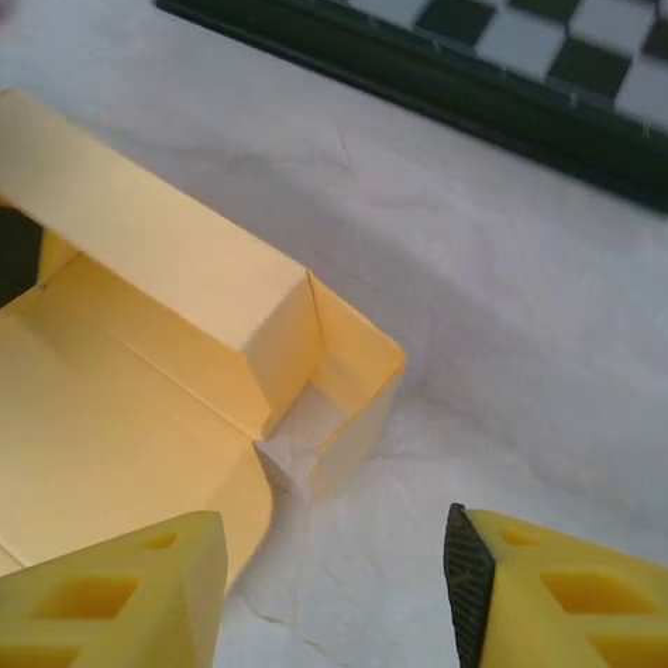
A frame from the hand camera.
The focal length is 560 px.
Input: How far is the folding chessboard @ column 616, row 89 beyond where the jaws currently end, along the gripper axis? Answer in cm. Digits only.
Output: 25
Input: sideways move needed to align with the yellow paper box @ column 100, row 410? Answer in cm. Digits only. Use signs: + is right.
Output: -12
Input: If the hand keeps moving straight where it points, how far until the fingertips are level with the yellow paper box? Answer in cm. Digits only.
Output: 16
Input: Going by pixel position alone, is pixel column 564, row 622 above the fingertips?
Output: no
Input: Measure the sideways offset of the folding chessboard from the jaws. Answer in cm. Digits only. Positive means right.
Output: 15
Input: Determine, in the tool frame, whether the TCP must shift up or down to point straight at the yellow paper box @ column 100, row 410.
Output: down
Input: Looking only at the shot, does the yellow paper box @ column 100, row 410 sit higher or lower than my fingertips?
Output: higher
